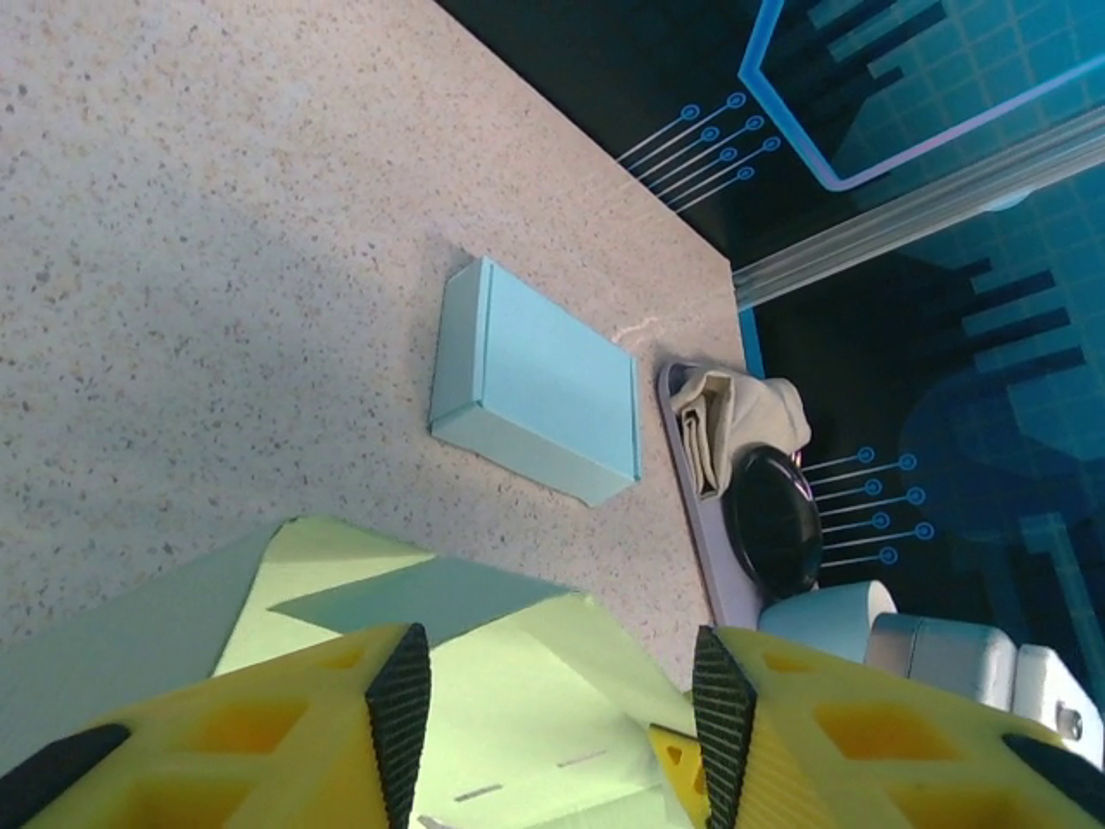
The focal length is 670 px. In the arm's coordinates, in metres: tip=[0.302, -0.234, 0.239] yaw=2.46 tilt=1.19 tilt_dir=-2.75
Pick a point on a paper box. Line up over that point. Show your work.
Paper box: at (546, 698)
Spot straight below the gripper: (49, 715)
Error right in the image ≈ 0.097 m
Error up in the image ≈ 0.006 m
Image right, in the arm's axes = (cos(yaw), sin(yaw)) = (cos(2.46), sin(2.46)) = (-0.777, 0.630)
Image up, in the arm's axes = (-sin(yaw), cos(yaw)) = (-0.630, -0.777)
Move = error right × image right + error up × image up = 0.097 × (-0.777, 0.630) + 0.006 × (-0.630, -0.777) = (-0.079, 0.056) m
Goal = tip + move = (0.302, -0.234) + (-0.079, 0.056) = (0.223, -0.178) m
Length of the move = √((-0.079)² + 0.056²) = 0.097 m
Lined up to begin with (within 0.02 m)? 0.097 ≥ 0.02, so no
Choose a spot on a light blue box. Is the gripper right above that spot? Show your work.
Light blue box: at (536, 392)
Spot straight below the gripper: (49, 715)
Error right in the image ≈ 0.186 m
Error up in the image ≈ 0.187 m
Image right, in the arm's axes = (cos(yaw), sin(yaw)) = (cos(2.46), sin(2.46)) = (-0.777, 0.630)
Image up, in the arm's axes = (-sin(yaw), cos(yaw)) = (-0.630, -0.777)
Move = error right × image right + error up × image up = 0.186 × (-0.777, 0.630) + 0.187 × (-0.630, -0.777) = (-0.262, -0.028) m
Goal = tip + move = (0.302, -0.234) + (-0.262, -0.028) = (0.040, -0.262) m
Length of the move = √((-0.262)² + (-0.028)²) = 0.263 m
Lined up (within 0.02 m)? 0.263 ≥ 0.02, so no
